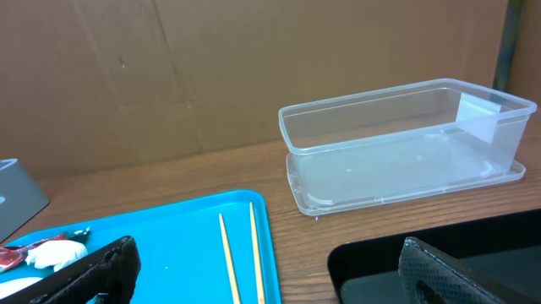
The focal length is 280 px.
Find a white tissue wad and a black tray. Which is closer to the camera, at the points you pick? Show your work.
White tissue wad: at (57, 253), depth ~ 34.9 cm
Black tray: at (494, 243), depth ~ 27.5 cm
Depths: 27.5 < 34.9
Answer: black tray
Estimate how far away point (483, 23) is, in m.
0.544
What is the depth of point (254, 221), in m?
0.383
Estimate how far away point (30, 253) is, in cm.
36.5
